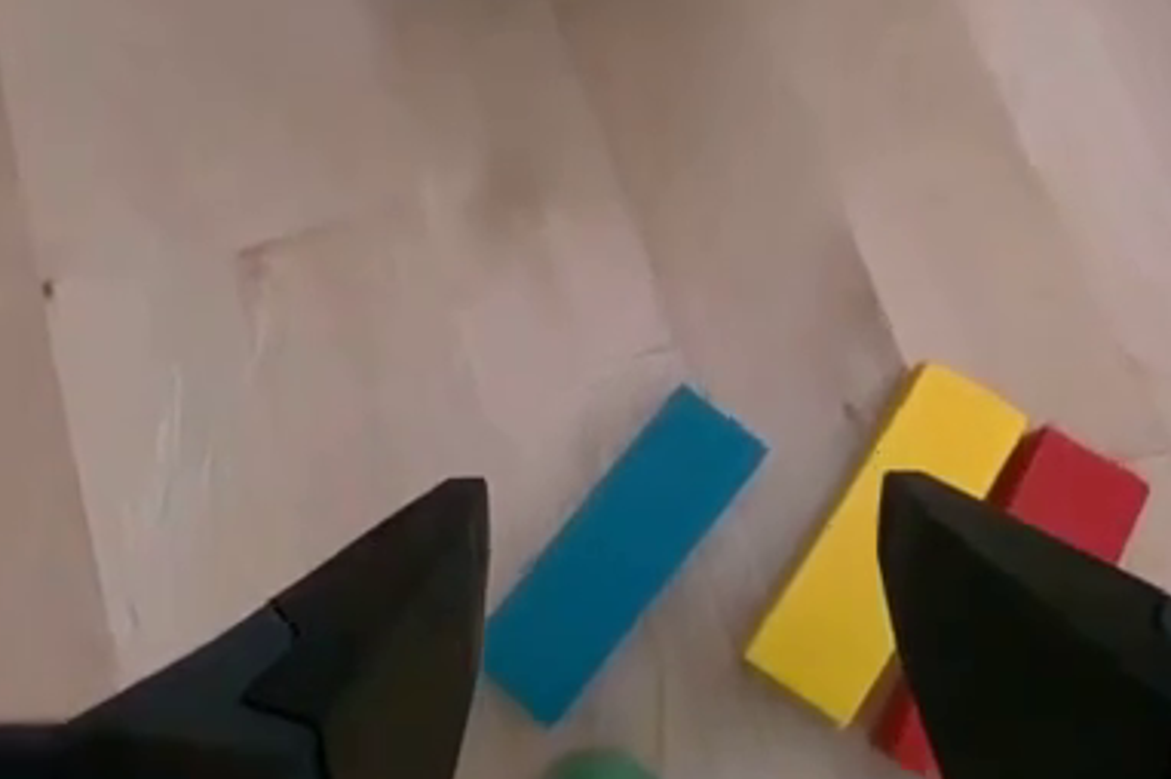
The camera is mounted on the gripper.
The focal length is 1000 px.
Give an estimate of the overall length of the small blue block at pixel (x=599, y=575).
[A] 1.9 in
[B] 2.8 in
B

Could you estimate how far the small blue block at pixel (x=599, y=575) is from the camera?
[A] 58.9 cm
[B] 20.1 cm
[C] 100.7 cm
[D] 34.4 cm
B

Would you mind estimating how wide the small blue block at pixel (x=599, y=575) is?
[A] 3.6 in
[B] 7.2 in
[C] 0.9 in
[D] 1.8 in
C

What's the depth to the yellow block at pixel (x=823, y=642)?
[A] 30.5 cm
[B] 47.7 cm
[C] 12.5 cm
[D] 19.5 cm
D

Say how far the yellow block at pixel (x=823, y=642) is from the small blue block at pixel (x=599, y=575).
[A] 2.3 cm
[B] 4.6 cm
B

